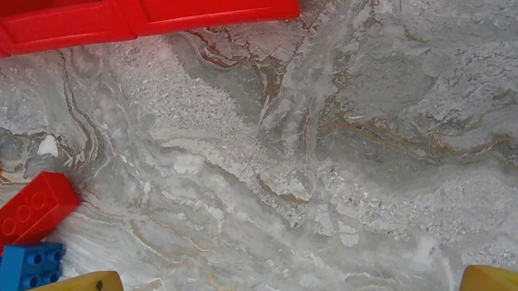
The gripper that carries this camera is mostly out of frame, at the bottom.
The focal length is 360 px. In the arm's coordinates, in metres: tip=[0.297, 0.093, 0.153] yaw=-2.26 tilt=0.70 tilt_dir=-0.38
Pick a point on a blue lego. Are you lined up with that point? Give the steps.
Blue lego: pixel (27, 266)
Going straight down, the gripper lands at: (346, 252)
Error right in the picture: about -0.222 m
Error up in the picture: about -0.008 m
Picture right, in the arm's axes = (cos(yaw), sin(yaw)) = (cos(-2.26), sin(-2.26)) = (-0.636, -0.772)
Picture up, in the arm's axes = (-sin(yaw), cos(yaw)) = (0.772, -0.636)
Move = error right * picture right + error up * picture up = -0.222 * (-0.636, -0.772) + (-0.008) * (0.772, -0.636) = (0.135, 0.176) m
New position = tip + move = (0.297, 0.093) + (0.135, 0.176) = (0.432, 0.269) m
Distance to move = sqrt(0.135^2 + 0.176^2) = 0.222 m
Lined up (within 0.02 m)? 0.222 >= 0.02, so no
